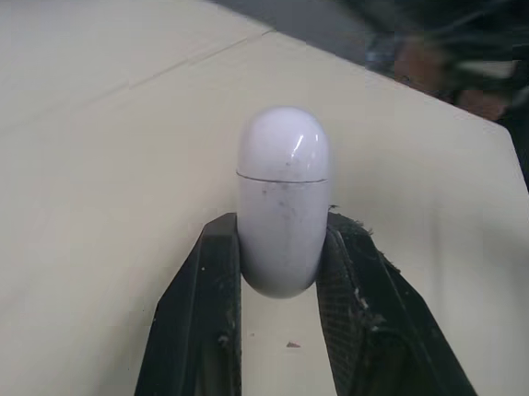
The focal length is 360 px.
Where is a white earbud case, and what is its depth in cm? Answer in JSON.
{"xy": [282, 193], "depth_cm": 7.1}
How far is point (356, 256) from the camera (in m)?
0.070
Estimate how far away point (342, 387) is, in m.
0.069
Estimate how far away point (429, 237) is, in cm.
25.9
